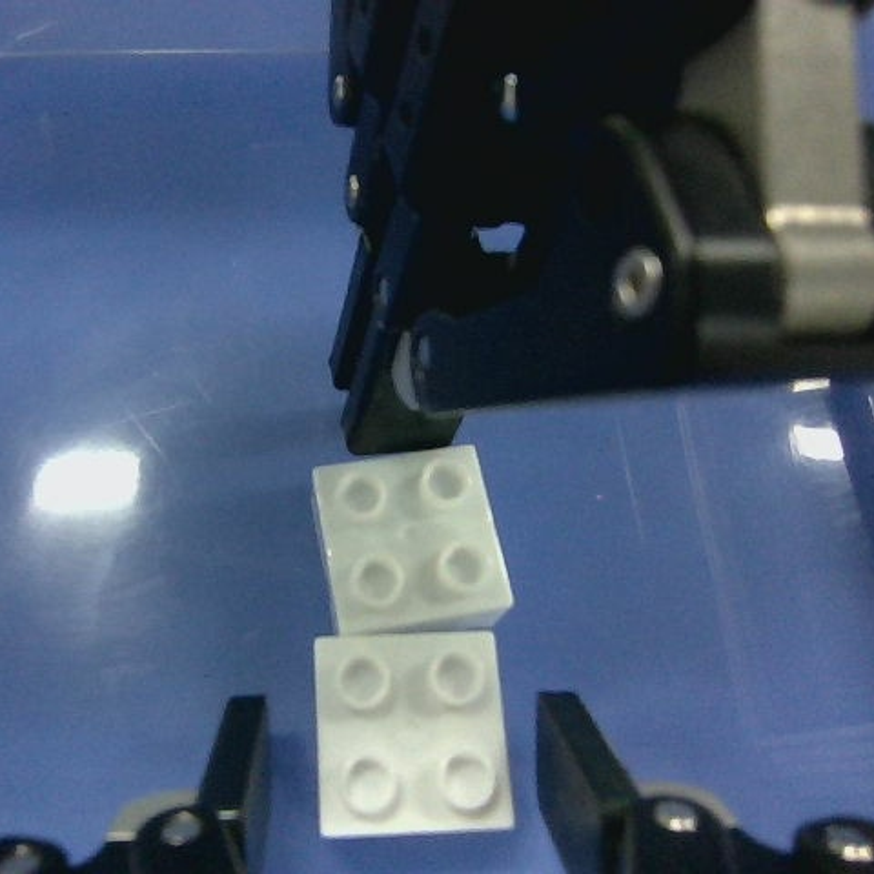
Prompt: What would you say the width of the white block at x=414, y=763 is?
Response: 3.1 centimetres

